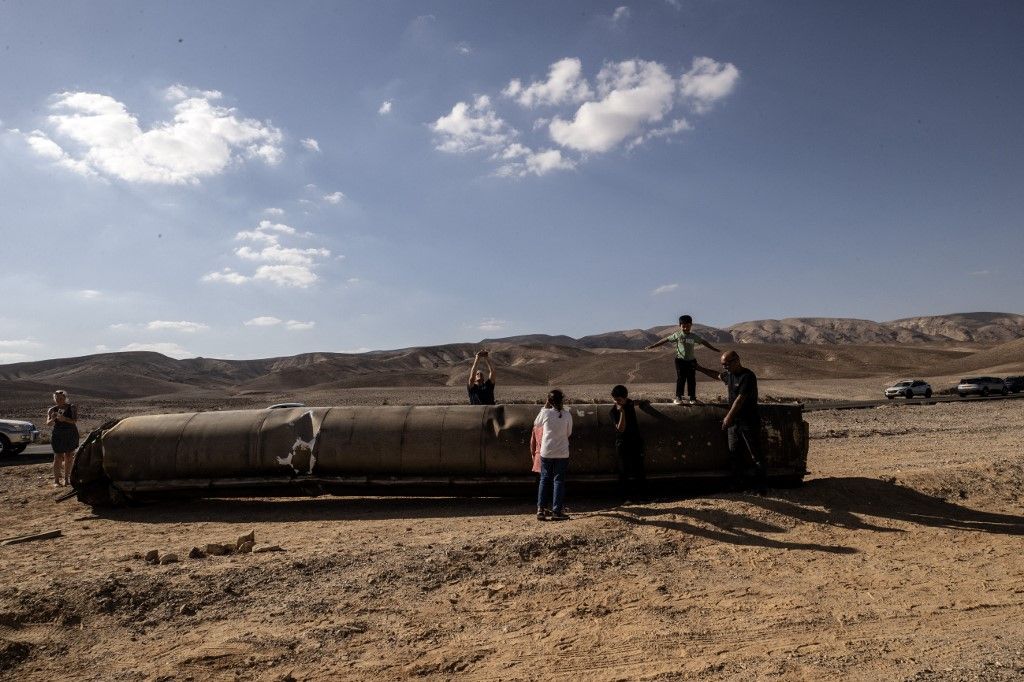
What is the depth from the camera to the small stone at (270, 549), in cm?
710.2
